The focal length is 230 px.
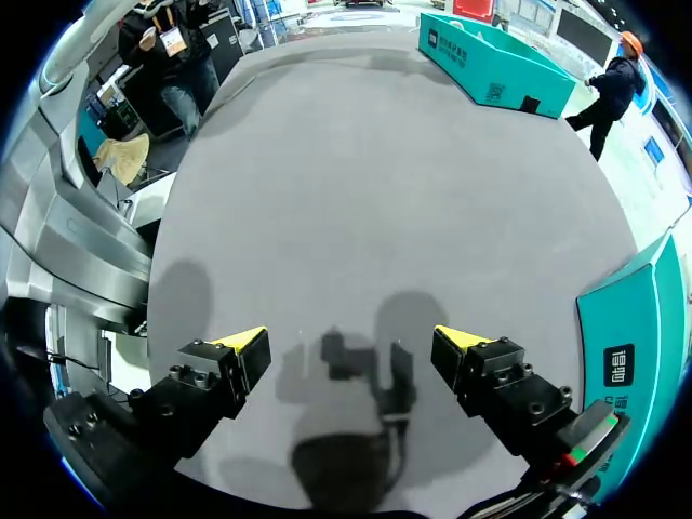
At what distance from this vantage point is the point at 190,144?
372 millimetres

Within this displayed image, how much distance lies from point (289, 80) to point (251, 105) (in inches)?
4.67

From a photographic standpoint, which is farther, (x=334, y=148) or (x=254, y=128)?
(x=254, y=128)

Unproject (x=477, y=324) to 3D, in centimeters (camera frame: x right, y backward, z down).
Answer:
(13.4, -20.6, 8.1)

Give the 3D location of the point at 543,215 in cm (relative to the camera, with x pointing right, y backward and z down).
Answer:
(28.2, -24.5, -4.8)

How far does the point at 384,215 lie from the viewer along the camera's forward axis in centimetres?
26.4

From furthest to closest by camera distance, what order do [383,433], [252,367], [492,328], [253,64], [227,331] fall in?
[253,64]
[227,331]
[492,328]
[383,433]
[252,367]

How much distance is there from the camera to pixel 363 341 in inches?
8.36

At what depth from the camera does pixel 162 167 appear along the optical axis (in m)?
1.523

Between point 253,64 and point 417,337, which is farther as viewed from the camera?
point 253,64

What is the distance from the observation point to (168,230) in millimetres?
287

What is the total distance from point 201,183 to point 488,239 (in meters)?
0.436

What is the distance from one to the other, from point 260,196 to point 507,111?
516 millimetres

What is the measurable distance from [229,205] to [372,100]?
1.020 feet

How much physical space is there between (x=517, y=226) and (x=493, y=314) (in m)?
0.124

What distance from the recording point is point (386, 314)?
221mm

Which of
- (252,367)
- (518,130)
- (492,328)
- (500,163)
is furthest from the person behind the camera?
(518,130)

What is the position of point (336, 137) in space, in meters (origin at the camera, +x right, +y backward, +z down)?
(-0.021, -0.323, -0.170)

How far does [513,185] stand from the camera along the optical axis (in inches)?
10.56

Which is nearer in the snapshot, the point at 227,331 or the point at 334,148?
the point at 227,331

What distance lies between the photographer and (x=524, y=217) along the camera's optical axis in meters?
0.247

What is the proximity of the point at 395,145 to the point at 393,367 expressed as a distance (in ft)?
0.948

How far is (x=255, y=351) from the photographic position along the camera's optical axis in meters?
0.088
